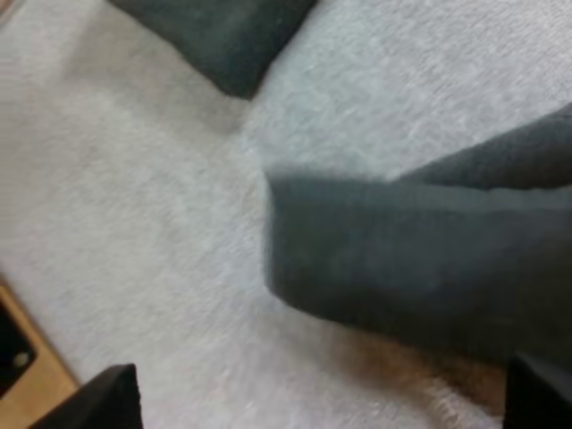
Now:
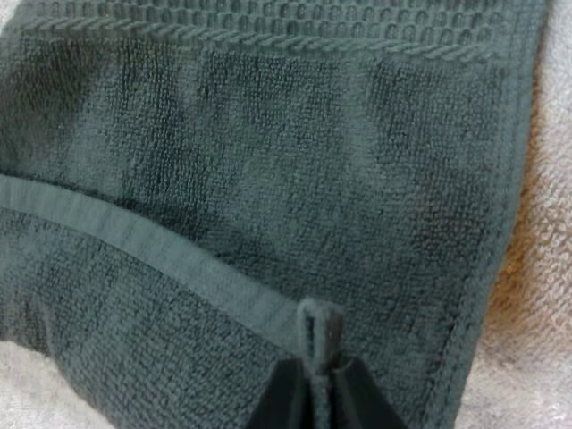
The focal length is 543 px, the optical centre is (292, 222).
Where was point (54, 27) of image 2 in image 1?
out of view
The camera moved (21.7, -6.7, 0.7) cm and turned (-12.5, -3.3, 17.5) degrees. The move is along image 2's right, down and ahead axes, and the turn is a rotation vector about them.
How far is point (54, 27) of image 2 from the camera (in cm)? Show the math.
In image 1: out of view, so can't triangulate
Depth by eye ≈ 17.0 cm
